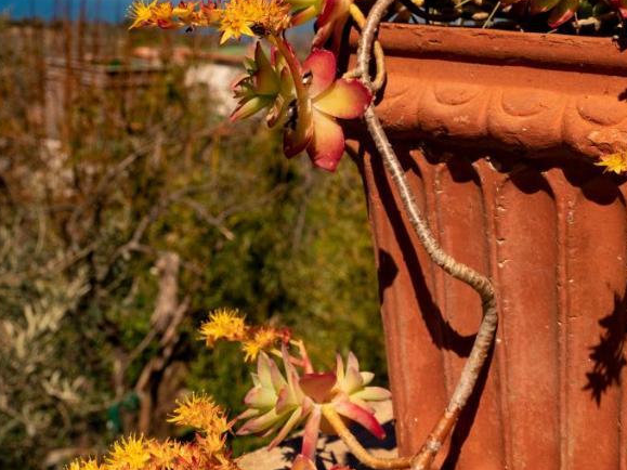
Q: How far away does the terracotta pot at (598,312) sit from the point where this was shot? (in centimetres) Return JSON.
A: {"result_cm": 59.3}
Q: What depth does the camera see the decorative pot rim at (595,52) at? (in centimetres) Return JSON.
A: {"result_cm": 57.0}
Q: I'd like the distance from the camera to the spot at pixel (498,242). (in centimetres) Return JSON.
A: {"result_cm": 61.5}
